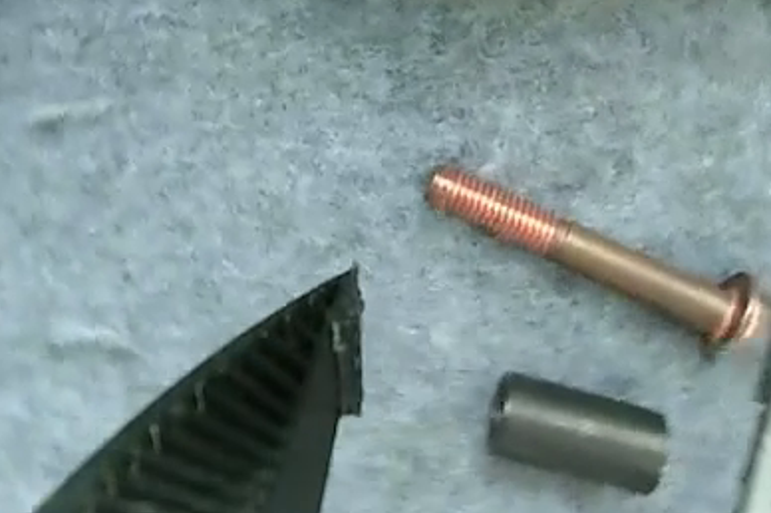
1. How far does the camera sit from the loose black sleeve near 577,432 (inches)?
Roughly 7.0 inches.
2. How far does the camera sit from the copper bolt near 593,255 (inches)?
Roughly 7.1 inches.
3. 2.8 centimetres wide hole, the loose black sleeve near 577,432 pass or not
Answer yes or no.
Yes.
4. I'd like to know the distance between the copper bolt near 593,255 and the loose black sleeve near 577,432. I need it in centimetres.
Roughly 3.5 centimetres.
